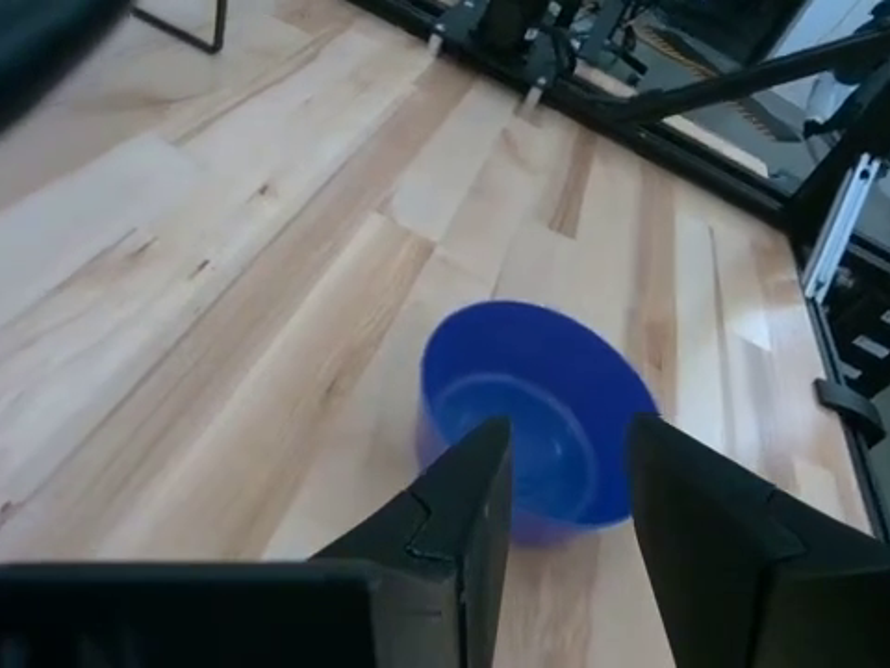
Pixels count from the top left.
### From the wrist camera view, is the blue bowl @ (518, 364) on the gripper's left side? (Y/N)
Y

### What forward distance along the tool axis separates the fingertips from the blue bowl? Round it.
around 8 inches

